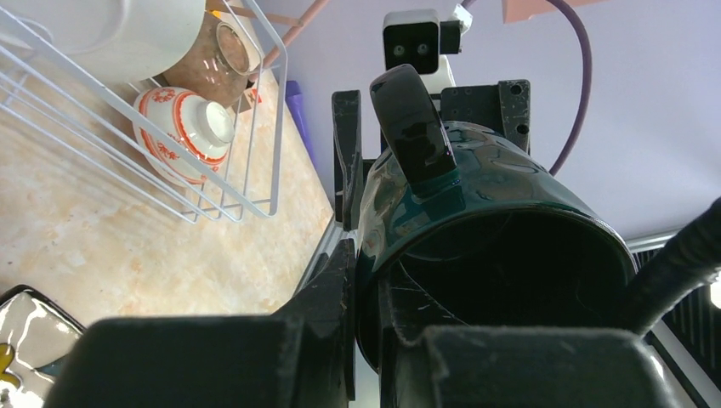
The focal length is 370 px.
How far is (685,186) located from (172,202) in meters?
0.988

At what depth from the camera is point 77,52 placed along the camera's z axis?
25.3 cm

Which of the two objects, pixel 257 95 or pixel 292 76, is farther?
pixel 292 76

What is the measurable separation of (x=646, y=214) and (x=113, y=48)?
101.1cm

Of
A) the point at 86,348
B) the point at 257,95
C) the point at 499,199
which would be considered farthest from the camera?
the point at 257,95

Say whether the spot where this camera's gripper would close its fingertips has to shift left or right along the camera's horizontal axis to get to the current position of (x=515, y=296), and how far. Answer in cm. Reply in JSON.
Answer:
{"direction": "right", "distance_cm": 6.7}

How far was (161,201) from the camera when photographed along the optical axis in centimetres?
40.7

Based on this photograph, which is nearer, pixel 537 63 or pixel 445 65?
pixel 445 65

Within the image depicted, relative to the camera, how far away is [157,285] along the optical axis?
1.222ft

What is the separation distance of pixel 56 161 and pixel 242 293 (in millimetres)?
262

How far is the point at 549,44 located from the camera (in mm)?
709

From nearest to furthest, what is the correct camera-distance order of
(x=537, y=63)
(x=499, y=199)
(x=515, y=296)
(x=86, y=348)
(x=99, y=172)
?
(x=86, y=348) → (x=499, y=199) → (x=515, y=296) → (x=99, y=172) → (x=537, y=63)

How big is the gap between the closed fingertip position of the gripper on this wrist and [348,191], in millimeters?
77

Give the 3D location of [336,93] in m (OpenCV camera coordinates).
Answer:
(-0.023, -0.083, 0.275)

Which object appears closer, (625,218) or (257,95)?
(257,95)

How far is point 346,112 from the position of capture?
27.1cm

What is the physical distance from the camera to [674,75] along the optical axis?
0.691 meters

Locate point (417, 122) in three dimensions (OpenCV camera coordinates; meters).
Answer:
(0.016, -0.025, 0.113)

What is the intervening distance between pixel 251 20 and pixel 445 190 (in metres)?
0.585

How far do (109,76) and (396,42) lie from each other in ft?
0.743

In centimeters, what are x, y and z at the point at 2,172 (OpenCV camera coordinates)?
(-27.3, -2.3, 27.3)

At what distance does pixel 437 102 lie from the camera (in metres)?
0.283

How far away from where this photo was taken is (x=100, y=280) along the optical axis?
319 mm

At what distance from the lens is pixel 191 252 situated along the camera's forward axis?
0.428 meters

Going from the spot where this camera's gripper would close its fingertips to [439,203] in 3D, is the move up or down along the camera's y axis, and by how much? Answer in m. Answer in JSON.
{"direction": "up", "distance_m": 0.019}

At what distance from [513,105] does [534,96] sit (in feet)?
1.921

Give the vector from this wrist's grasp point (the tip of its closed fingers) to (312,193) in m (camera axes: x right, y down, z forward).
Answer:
(-0.118, -0.043, 0.656)
